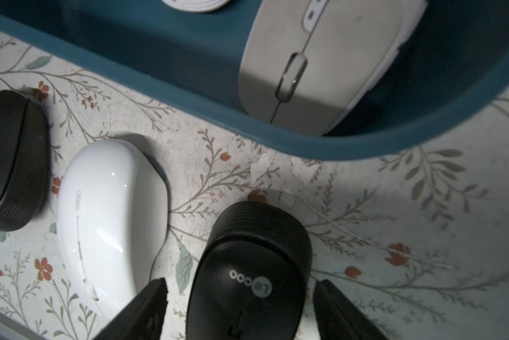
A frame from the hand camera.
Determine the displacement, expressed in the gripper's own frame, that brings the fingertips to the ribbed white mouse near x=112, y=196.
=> 3.0 in left, then 1.0 in up, then 1.4 in forward
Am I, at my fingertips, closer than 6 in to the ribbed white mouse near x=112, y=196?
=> yes
